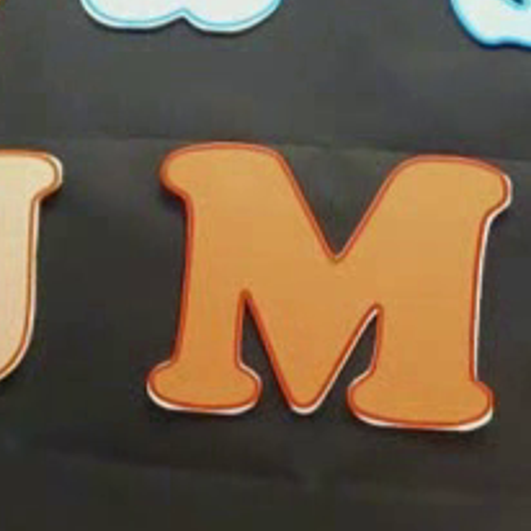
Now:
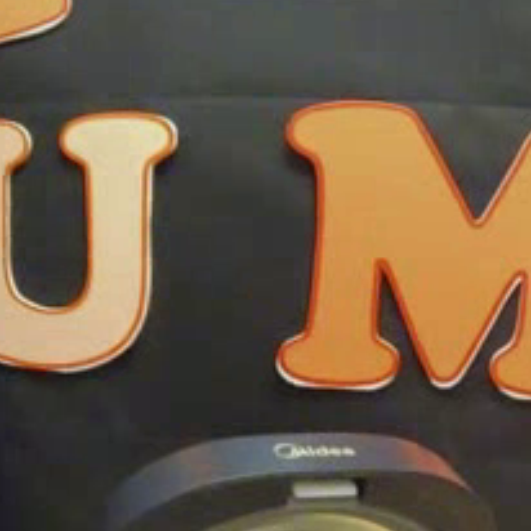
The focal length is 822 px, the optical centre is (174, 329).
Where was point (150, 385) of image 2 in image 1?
[33, 406]
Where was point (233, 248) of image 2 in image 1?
[110, 279]
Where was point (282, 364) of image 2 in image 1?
[152, 389]
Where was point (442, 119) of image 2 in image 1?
[306, 161]
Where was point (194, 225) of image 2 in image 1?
[76, 257]
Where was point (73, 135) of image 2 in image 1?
out of view
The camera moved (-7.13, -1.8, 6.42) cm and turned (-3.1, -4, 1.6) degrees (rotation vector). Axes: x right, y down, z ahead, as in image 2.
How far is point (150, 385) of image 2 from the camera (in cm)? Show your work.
Same point in image 1: (33, 406)
Lens distortion: too large to triangulate
Depth by eye: about 87.1 cm
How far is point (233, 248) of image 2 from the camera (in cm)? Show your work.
Same point in image 1: (110, 279)
Lens distortion: too large to triangulate
Depth by eye: about 81.8 cm
